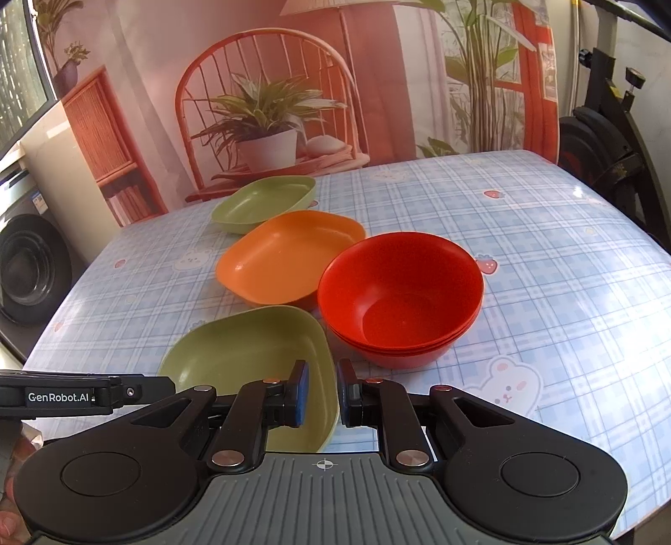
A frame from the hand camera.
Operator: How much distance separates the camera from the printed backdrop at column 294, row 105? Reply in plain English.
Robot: The camera is separated from the printed backdrop at column 294, row 105 by 604 mm.
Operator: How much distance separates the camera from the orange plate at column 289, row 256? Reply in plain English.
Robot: The camera is separated from the orange plate at column 289, row 256 by 368 mm.
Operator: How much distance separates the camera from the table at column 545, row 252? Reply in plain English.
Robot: The camera is separated from the table at column 545, row 252 by 285 mm.
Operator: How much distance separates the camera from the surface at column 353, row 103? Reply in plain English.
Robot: The camera is separated from the surface at column 353, row 103 by 603 mm.
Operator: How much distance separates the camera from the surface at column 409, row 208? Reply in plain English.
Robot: The camera is separated from the surface at column 409, row 208 by 403 mm.
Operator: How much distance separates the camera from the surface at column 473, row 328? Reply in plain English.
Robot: The camera is separated from the surface at column 473, row 328 by 245 mm.
